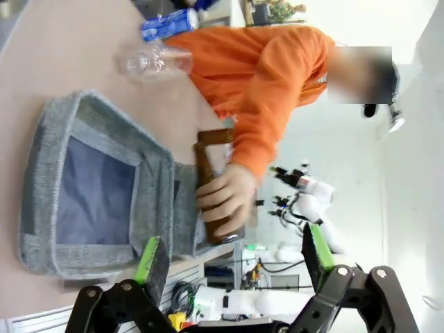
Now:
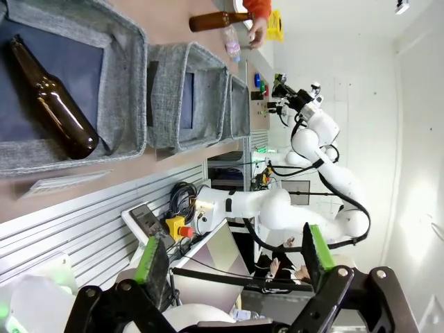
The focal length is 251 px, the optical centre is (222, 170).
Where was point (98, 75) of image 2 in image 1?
[130, 190]
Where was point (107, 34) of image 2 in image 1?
[138, 154]
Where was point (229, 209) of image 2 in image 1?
[226, 306]
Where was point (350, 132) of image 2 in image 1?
[336, 224]
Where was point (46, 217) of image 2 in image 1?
hidden
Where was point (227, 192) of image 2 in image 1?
[224, 290]
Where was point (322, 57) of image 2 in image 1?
[306, 154]
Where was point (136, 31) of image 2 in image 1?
[165, 155]
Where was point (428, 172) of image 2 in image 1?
[414, 249]
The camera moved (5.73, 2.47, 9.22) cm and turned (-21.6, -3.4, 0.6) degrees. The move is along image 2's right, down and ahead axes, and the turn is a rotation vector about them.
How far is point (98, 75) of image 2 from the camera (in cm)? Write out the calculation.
Same point in image 1: (130, 190)
Lens distortion: too large to triangulate
Depth ≈ 36.8 cm
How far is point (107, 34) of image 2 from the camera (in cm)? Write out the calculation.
Same point in image 1: (138, 154)
Lens distortion: too large to triangulate
Depth ≈ 35.9 cm
